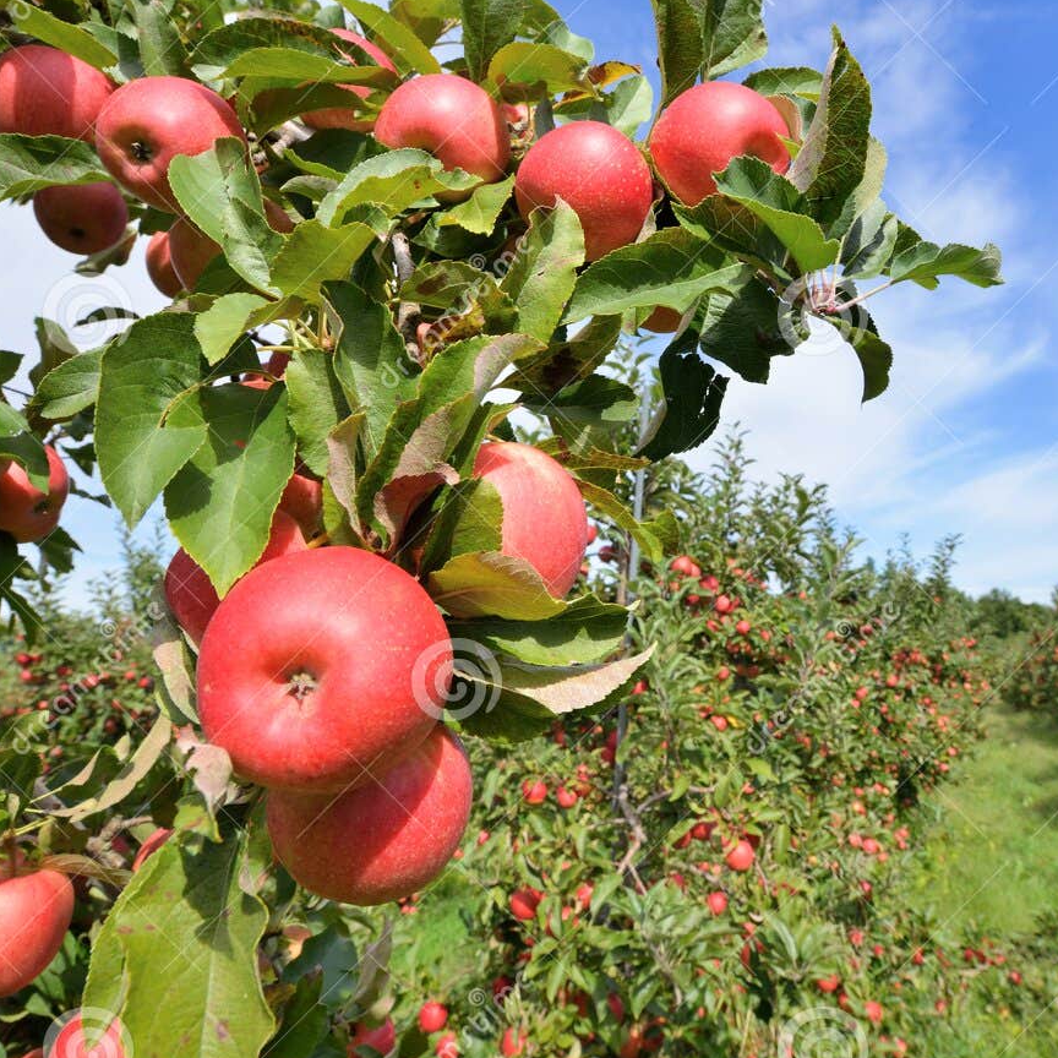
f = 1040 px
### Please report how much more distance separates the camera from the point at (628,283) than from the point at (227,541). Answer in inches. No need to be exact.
About 2 inches.

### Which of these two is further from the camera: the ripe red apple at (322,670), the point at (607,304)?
The point at (607,304).

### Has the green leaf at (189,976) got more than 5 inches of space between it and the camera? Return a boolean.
True

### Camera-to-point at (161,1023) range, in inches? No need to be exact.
About 12 inches.

